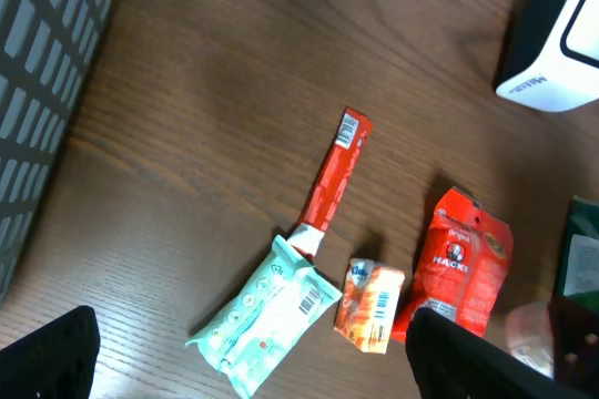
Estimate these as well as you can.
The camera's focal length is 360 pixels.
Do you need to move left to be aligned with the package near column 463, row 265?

No.

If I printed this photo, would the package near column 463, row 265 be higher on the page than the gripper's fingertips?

Yes.

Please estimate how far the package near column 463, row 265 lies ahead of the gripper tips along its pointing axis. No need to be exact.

Around 20 centimetres forward.

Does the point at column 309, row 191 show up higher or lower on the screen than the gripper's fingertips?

In the 2D image, the point at column 309, row 191 appears higher than the gripper's fingertips.

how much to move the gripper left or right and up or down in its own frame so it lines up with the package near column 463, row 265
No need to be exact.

Move 20 centimetres right and 13 centimetres down.

